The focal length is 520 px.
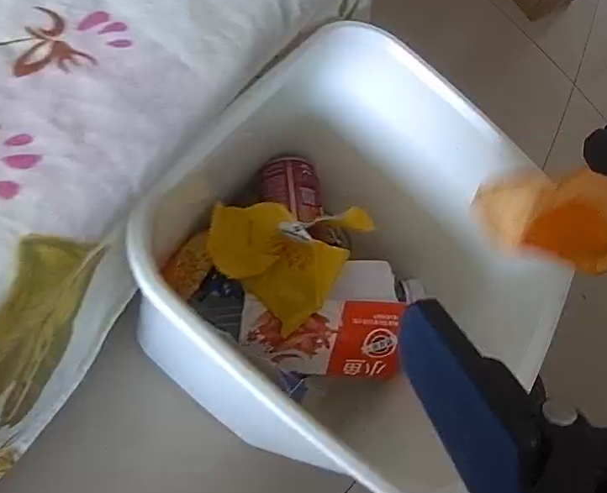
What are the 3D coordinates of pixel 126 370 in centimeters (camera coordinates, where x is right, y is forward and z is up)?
(-14.8, 42.4, -11.2)

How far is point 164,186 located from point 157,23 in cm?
7.1

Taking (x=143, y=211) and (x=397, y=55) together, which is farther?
(x=397, y=55)

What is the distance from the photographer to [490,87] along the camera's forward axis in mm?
747

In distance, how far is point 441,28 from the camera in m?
0.753

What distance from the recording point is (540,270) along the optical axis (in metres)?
0.326

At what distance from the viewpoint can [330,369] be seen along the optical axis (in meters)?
0.382

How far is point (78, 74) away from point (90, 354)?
0.614 ft

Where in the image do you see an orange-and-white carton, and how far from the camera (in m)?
[364, 347], 0.373 m

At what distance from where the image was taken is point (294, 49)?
0.896 ft

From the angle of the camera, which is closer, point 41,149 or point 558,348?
point 41,149

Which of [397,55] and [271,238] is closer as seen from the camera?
[397,55]

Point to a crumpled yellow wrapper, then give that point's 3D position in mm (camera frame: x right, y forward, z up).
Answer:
(276, 254), at (-18, 340, -5)

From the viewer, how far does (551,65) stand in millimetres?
852

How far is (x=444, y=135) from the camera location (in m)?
0.332

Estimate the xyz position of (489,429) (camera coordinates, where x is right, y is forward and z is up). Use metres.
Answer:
(0.033, 0.081, -0.032)

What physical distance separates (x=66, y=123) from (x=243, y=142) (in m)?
0.135

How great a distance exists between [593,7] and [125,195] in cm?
135.0

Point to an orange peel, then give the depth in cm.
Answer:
[560,215], 21.1 cm

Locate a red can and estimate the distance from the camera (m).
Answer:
[292, 183], 0.395 m

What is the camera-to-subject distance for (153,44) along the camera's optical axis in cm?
18.4

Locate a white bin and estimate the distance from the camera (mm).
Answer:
(341, 35), 297 mm
